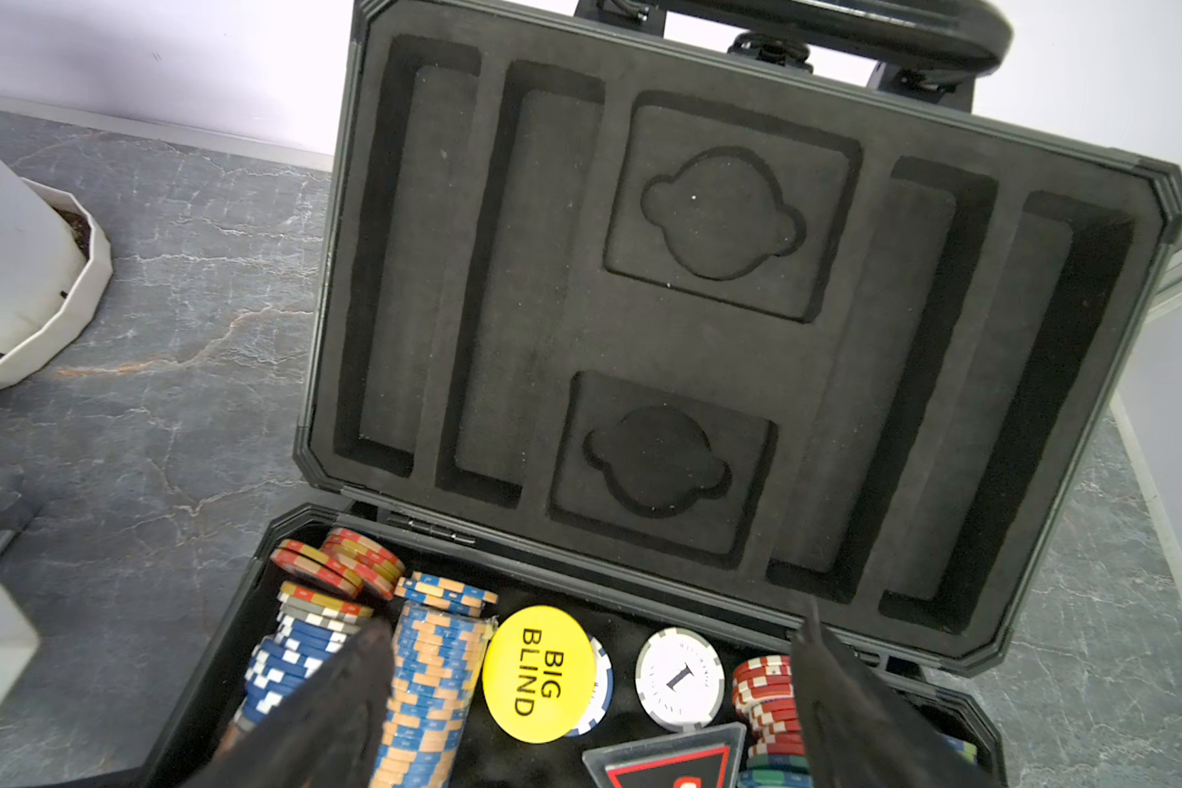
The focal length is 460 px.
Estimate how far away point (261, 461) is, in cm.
26.3
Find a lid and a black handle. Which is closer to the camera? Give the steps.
Lid: at (729, 314), depth ≈ 18.1 cm
Black handle: at (919, 30), depth ≈ 14.1 cm
Depths: 14.1 < 18.1
Closer to the camera: black handle
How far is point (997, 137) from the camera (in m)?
0.163
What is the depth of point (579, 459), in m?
0.204
